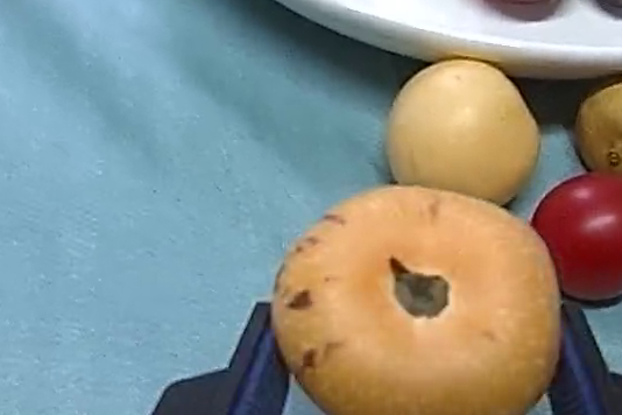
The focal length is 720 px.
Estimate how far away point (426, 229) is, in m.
0.112
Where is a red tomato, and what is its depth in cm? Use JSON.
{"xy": [599, 237], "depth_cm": 15.9}
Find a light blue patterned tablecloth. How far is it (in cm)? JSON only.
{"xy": [8, 4], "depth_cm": 21.3}
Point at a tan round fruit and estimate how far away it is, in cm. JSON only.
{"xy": [416, 315], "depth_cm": 10.4}
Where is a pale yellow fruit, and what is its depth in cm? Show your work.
Position in the image: (463, 132)
Edges: (390, 112), (541, 144)
Size in pixels = √((541 − 390)² + (144 − 112)²) = 154 px
Actual size ≈ 3.8 cm
Depth = focal length × actual size ÷ size in pixels = 720 × 3.8 ÷ 154 = 17.8 cm
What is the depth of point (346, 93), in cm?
20.6
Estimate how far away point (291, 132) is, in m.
0.195
